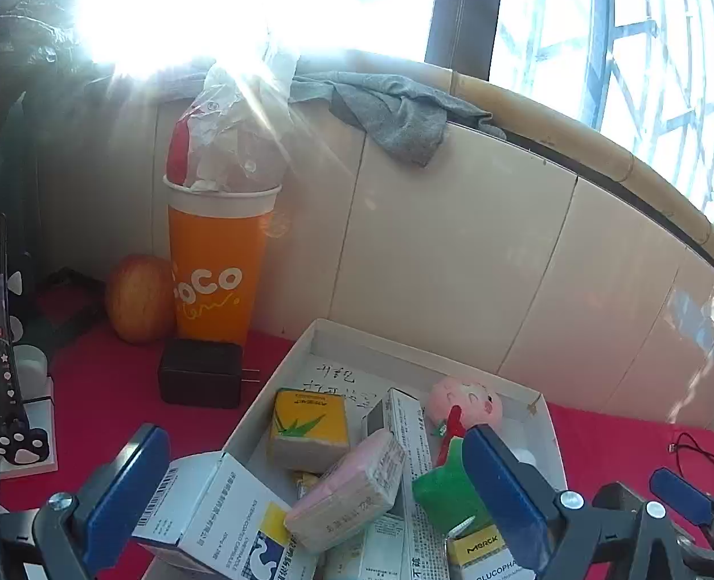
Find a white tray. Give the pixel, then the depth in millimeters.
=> (407, 370), 335 mm
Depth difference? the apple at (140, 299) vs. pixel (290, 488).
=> about 50 mm
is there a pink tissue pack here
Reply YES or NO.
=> YES
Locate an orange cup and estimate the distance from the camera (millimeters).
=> (212, 267), 233 mm
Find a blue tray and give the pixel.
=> blue tray not visible
